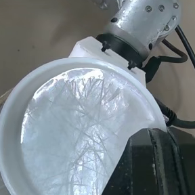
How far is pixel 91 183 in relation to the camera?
0.105 m

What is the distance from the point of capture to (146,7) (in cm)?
21.7

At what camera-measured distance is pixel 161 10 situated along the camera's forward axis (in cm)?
21.9

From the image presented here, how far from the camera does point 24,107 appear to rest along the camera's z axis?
0.112 metres

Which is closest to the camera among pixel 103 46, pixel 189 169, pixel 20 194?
pixel 189 169

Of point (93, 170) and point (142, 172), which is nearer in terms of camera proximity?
point (142, 172)

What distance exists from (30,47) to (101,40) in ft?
0.281

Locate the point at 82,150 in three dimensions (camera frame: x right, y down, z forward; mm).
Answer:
(-6, 21, 108)

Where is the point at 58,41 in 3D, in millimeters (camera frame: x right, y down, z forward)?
(-38, -57, 281)

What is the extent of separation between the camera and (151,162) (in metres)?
0.067

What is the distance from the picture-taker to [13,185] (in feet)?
0.336

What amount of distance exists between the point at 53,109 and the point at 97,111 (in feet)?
0.059

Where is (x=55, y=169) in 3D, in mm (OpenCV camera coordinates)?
(-17, 29, 107)

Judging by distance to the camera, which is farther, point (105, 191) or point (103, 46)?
point (103, 46)

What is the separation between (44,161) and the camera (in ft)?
0.355

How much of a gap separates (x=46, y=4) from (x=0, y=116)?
20.9cm

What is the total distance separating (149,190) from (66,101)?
61 mm

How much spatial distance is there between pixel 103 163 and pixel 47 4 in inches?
8.84

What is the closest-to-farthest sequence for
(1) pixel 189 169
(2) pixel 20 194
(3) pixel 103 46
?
(1) pixel 189 169
(2) pixel 20 194
(3) pixel 103 46

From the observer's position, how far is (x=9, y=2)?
0.278 m

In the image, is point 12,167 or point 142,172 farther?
point 12,167

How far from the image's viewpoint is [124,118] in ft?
0.353
